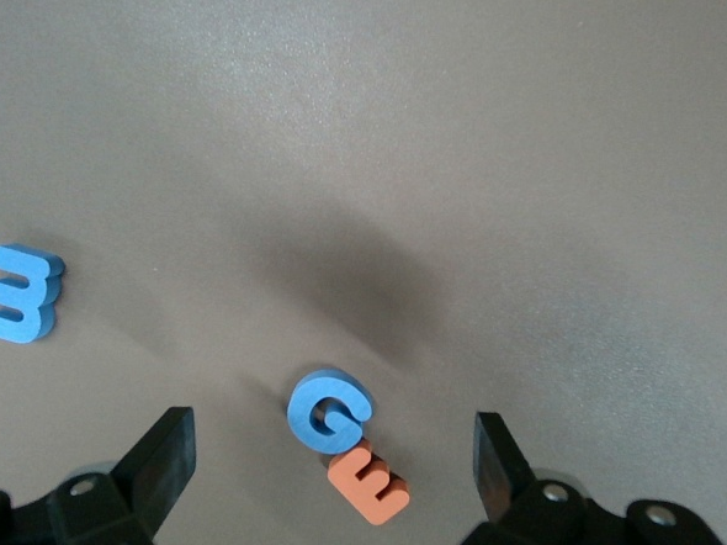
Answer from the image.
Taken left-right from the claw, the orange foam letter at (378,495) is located 16 millimeters right.
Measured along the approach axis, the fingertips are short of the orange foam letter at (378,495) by 28 millimeters.
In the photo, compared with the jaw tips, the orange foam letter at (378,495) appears lower.
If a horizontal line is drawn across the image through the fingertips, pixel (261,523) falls below it.
